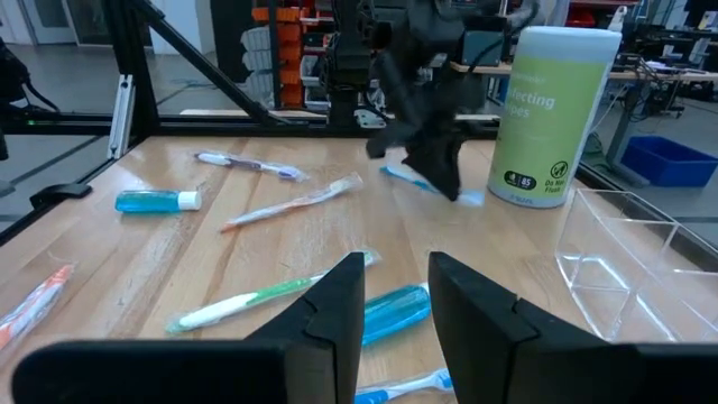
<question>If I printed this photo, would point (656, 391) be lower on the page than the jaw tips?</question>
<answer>Yes.</answer>
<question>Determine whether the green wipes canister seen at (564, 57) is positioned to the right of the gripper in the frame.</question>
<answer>Yes.</answer>
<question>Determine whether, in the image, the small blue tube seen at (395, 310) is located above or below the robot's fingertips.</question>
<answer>The small blue tube seen at (395, 310) appears below the robot's fingertips in the image.</answer>
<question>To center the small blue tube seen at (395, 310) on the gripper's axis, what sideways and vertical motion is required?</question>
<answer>To center the small blue tube seen at (395, 310) on the tool axis, the gripper moves 1.6 centimeters right and 12.5 centimeters down.</answer>
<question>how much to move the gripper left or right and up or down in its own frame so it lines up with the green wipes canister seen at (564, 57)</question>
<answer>It's 20.8 centimeters right and 6.7 centimeters up in the gripper's frame.</answer>
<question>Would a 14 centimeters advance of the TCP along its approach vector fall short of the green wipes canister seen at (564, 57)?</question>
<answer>Yes.</answer>
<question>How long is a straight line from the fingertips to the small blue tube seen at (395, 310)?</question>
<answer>19.3 centimeters in a straight line.</answer>
